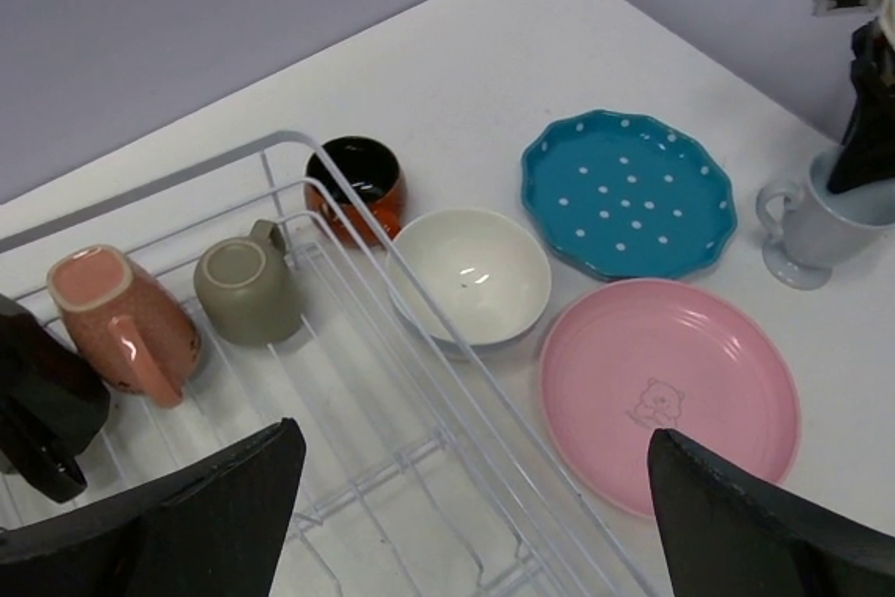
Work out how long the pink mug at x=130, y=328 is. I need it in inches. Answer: 4
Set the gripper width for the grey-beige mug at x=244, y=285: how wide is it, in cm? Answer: 6
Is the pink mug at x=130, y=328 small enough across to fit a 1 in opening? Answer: nope
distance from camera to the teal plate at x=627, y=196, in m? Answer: 0.56
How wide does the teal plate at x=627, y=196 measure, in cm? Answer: 19
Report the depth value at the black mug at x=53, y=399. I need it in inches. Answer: 14
